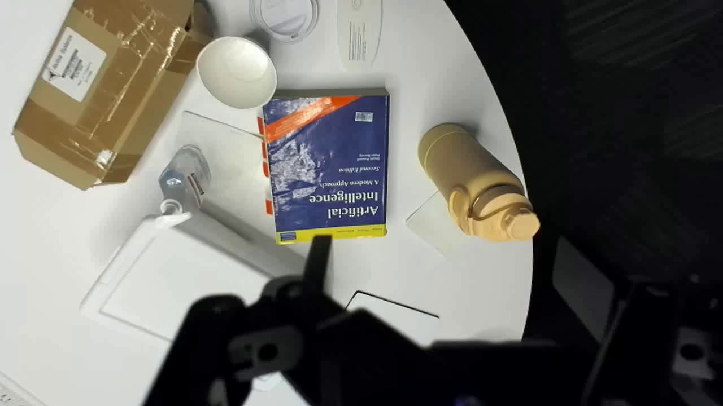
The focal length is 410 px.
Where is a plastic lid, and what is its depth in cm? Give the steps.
Position in the image: (287, 17)
Edge pixels: (254, 21), (316, 21)
Span in pixels = 316 − 254 = 62 px
True span ≈ 8.4 cm
Depth = focal length × true span / span in pixels = 410 × 8.4 / 62 = 55.5 cm
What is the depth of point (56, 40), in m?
0.506
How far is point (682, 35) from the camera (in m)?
1.426
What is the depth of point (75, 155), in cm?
56.3
